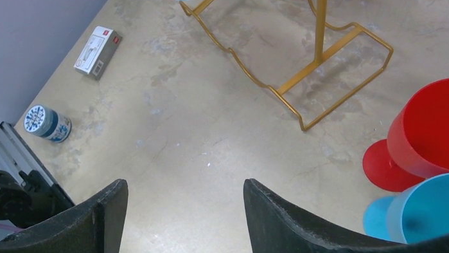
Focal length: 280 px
The way the small round tin seen at [47, 124] must go, vertically in the frame, to land at the small white box seen at [102, 44] is up.
The direction the small white box seen at [102, 44] must move sideways to be horizontally centred in the image is right.
